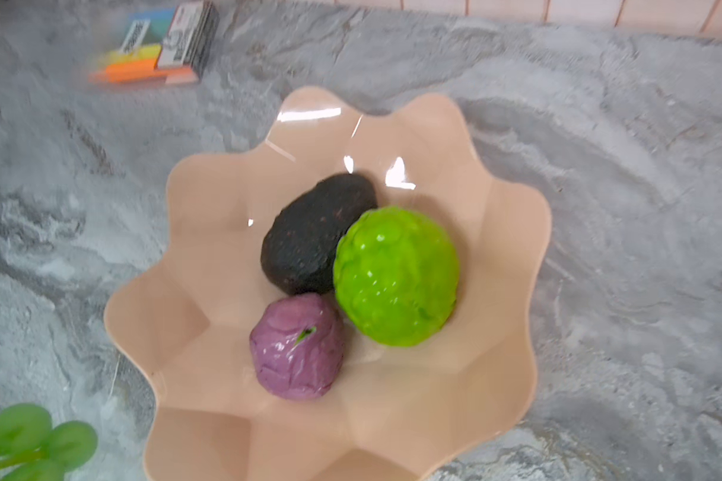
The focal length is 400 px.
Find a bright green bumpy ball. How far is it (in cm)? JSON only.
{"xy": [395, 261], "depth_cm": 20.5}
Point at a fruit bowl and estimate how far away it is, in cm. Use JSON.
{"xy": [343, 452], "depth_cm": 22.0}
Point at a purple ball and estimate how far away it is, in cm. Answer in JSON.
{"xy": [296, 335], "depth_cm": 21.6}
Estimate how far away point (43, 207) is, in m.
0.366
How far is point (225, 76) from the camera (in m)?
0.395
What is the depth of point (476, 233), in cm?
25.2
